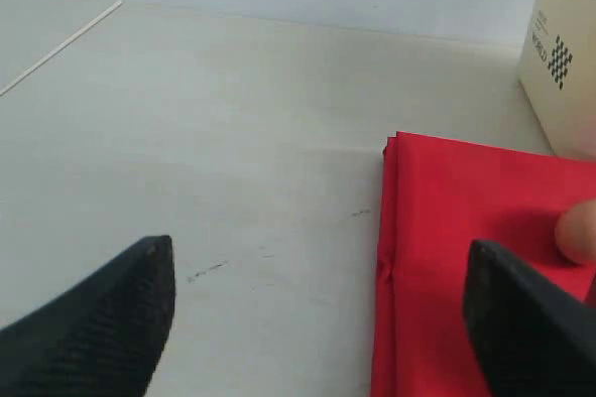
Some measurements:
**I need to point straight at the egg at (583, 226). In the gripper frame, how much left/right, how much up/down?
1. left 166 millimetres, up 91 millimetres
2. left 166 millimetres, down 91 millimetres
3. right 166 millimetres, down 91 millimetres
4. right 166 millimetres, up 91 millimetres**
3

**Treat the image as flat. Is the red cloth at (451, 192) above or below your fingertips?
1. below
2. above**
2

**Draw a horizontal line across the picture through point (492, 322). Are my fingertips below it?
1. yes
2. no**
2

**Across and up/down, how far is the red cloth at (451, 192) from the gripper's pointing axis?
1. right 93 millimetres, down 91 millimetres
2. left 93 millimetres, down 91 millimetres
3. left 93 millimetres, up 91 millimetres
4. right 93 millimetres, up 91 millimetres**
1

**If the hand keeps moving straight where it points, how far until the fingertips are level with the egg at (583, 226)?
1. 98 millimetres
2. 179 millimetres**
2

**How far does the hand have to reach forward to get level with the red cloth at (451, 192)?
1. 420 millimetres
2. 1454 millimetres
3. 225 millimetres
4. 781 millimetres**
3

